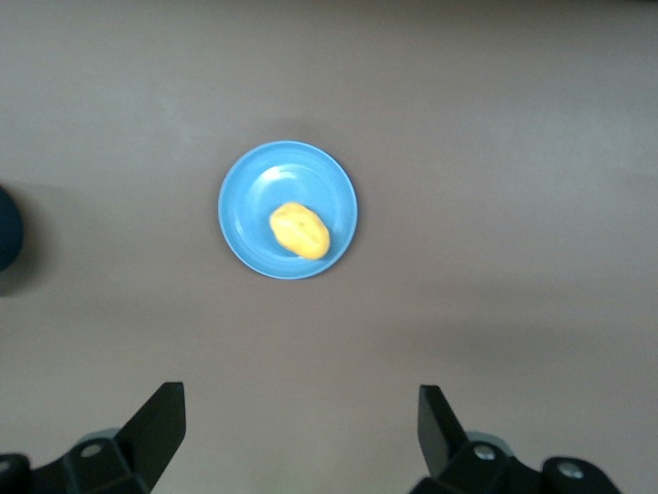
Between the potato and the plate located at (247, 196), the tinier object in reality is the potato.
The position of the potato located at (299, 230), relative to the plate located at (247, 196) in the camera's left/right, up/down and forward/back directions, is 8 centimeters right, 5 centimeters down and 4 centimeters back.
